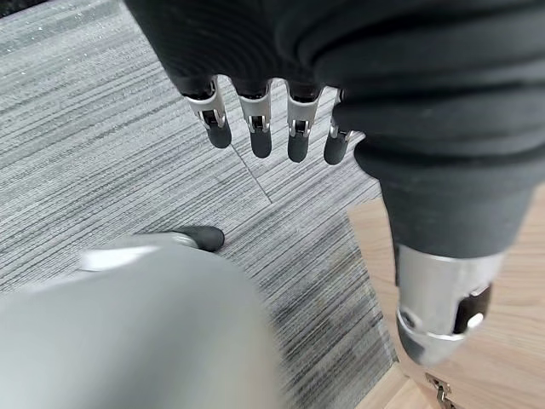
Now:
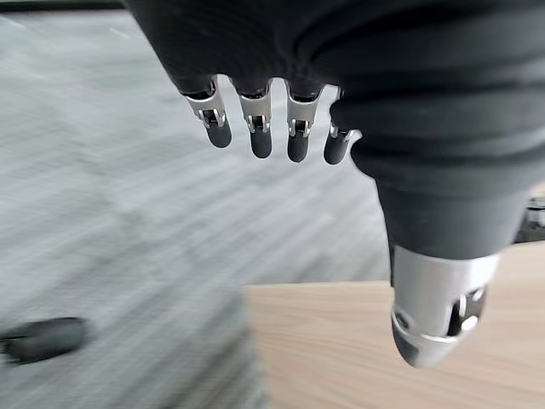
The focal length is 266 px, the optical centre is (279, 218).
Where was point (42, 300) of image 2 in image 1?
[187, 212]
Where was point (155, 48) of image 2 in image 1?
on the gripper
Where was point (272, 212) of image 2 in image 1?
hidden
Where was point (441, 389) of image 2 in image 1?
out of view
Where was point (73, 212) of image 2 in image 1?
[200, 142]
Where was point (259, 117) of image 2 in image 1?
on the gripper
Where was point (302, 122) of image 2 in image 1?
on the gripper
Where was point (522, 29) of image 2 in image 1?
on the gripper
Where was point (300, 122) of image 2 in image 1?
on the gripper
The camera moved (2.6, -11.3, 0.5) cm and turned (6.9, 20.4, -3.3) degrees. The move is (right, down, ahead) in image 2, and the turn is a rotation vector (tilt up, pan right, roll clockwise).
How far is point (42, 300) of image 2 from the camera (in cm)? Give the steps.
Same point in image 1: (187, 212)
Lens distortion: small
With the camera's turn undone = (187, 212) rotated by (-6.9, -20.4, 3.3) degrees = (59, 237)
Shift in y = 237 - 300 = -63 px
Pixels from centre = 237 - 218 = 19 px
Depth = (focal length * move down - pixels from centre * move ahead) / shift = (266 * (-11.3) - 19 * 0.5) / (-63) = (-3005.8 - 9.5) / (-63) = -3015.3 / (-63) = 47.9 cm
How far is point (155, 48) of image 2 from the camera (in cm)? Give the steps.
Same point in image 1: it moves with the camera, so can't triangulate
Estimated depth ~ 7.4 cm
